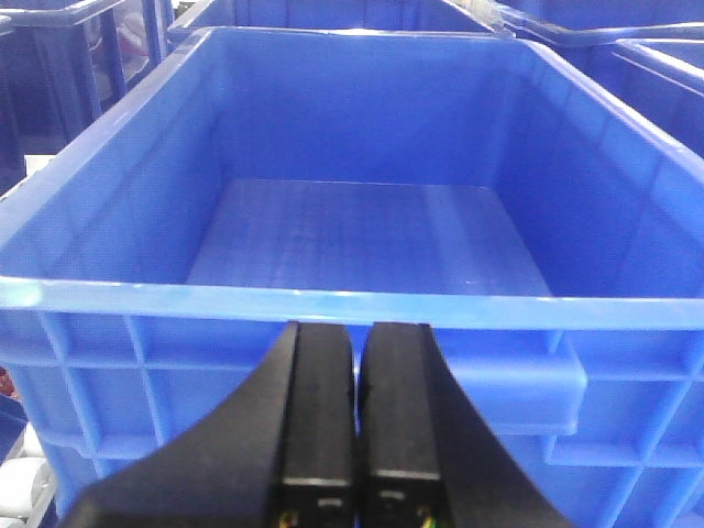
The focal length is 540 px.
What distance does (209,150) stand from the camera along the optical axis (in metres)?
0.51

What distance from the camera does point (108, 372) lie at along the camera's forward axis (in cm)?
19.7

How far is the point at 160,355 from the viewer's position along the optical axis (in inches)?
7.48

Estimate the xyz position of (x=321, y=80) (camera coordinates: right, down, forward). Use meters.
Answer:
(-0.018, -0.157, 0.540)

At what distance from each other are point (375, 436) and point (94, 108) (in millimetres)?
725

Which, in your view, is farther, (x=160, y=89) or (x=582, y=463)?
(x=160, y=89)

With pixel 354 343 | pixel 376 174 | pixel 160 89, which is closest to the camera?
pixel 354 343

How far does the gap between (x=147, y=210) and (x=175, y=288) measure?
0.17 meters

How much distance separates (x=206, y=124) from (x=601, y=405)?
1.299 feet

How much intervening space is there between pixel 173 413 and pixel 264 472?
0.16 meters

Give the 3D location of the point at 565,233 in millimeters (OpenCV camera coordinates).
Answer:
(169, -4, 408)

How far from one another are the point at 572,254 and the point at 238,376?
0.29 m

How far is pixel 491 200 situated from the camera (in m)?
0.57

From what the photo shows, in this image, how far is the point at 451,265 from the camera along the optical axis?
0.47 m

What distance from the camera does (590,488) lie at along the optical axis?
0.764ft

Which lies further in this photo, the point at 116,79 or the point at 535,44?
the point at 116,79

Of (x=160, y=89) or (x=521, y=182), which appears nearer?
(x=160, y=89)

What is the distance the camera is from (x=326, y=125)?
564 mm

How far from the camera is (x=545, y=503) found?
0.07 meters

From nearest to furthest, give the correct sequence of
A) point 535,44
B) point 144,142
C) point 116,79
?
point 144,142
point 535,44
point 116,79

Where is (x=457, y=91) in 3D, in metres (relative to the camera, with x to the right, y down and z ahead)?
(0.116, -0.147, 0.542)

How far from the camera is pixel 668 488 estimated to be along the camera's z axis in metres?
0.23

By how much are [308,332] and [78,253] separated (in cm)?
18.3
